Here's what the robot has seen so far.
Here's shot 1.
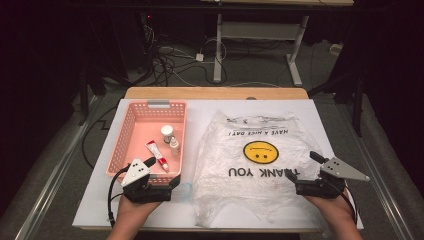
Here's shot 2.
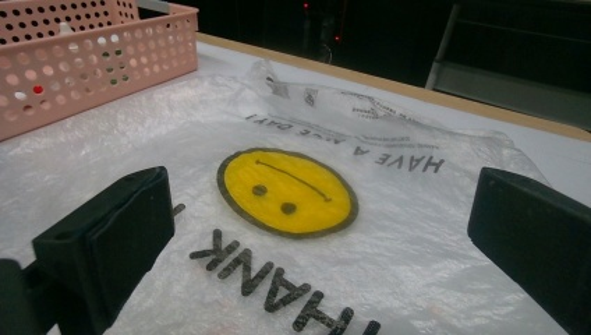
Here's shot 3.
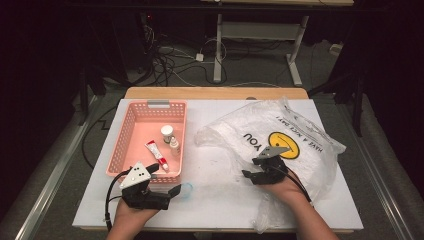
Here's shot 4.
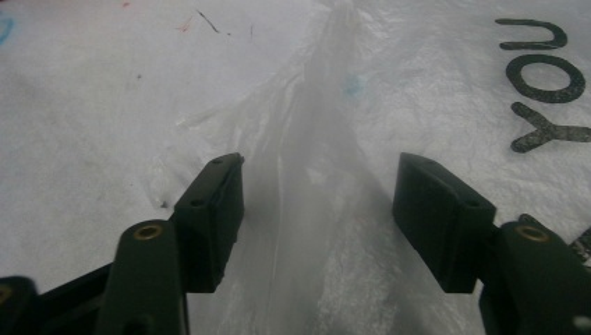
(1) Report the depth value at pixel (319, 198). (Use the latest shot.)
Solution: 10.7 centimetres.
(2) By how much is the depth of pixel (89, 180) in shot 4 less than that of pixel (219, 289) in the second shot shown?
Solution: 5.7 centimetres.
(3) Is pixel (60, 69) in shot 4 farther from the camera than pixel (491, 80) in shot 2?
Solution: No.
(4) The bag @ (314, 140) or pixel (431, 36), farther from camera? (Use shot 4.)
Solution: Pixel (431, 36).
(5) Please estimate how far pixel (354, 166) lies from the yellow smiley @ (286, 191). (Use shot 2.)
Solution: 6.9 centimetres.
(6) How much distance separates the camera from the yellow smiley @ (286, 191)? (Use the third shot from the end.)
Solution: 24.2 centimetres.
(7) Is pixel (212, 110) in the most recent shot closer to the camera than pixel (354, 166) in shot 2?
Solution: Yes.
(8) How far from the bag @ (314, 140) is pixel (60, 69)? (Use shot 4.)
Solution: 13.3 centimetres.
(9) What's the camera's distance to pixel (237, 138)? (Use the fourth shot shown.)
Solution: 12.2 centimetres.
